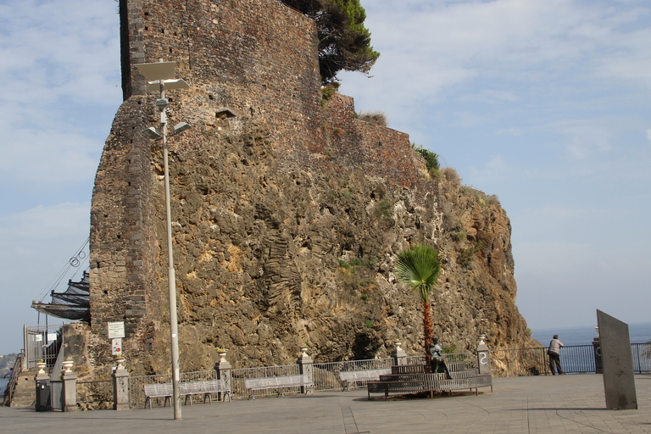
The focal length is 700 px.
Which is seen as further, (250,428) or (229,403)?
(229,403)

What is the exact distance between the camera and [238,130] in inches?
1022

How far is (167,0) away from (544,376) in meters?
18.4

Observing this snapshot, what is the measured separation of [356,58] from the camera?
37.5m

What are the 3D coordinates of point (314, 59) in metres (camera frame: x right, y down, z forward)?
(-0.51, -6.98, 30.74)

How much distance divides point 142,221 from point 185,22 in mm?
8071

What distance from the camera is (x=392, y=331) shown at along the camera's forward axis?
29.9 m

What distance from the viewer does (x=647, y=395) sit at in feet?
46.3

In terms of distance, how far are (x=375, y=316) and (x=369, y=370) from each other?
16.8 feet

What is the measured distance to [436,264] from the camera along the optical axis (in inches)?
769

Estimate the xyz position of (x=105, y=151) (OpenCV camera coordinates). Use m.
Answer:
(-6.98, -2.09, 22.06)

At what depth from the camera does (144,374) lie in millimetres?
20573

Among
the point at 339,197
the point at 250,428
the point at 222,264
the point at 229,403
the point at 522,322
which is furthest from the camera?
the point at 522,322

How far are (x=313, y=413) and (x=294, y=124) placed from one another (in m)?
15.8

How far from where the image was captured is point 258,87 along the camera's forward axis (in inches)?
1071

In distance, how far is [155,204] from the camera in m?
23.0

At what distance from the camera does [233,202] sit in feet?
81.9

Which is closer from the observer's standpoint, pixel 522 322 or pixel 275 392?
pixel 275 392

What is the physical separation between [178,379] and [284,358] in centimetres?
956

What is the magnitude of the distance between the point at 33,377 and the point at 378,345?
1307cm

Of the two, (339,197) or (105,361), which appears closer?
(105,361)

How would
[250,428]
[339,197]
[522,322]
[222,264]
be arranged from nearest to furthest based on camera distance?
[250,428] → [222,264] → [339,197] → [522,322]

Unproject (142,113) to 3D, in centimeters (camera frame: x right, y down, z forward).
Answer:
(-597, -339, 2267)
